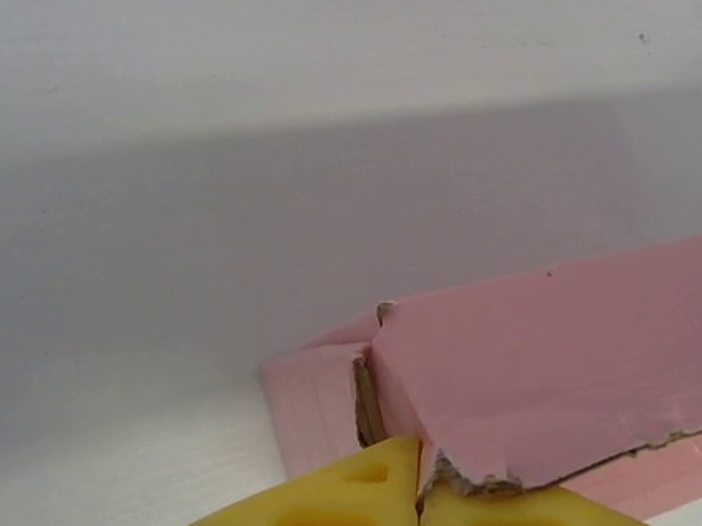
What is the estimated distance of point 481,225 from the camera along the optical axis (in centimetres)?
22.0

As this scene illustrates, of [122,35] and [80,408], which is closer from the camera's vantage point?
[80,408]

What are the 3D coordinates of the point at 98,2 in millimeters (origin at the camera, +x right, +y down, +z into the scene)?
(-75, -78, 199)

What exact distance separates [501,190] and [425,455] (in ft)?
0.505

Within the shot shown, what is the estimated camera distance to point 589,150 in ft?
0.783

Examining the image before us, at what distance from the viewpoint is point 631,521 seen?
0.067m

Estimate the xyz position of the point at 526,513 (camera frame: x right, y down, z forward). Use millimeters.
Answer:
(19, 27, 70)

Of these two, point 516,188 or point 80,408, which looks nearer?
point 80,408

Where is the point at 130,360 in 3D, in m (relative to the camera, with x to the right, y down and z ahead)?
(-0.059, 0.026, 0.183)

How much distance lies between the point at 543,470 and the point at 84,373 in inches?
5.32

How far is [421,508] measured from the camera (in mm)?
72

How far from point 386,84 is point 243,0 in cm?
5.3

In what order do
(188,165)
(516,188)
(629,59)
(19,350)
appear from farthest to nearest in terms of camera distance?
1. (629,59)
2. (516,188)
3. (188,165)
4. (19,350)

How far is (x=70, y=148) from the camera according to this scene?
0.621ft

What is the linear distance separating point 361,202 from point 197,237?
0.170 feet

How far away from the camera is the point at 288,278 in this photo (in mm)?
199

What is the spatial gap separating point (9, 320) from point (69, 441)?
0.114 ft

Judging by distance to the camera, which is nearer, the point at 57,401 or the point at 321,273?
the point at 57,401

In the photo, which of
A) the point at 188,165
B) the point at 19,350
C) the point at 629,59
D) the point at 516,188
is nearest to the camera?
the point at 19,350

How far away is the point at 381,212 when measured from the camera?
211 mm

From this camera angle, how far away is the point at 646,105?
251 millimetres

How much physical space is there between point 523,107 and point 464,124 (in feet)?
0.086

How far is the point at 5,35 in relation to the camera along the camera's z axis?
190 millimetres
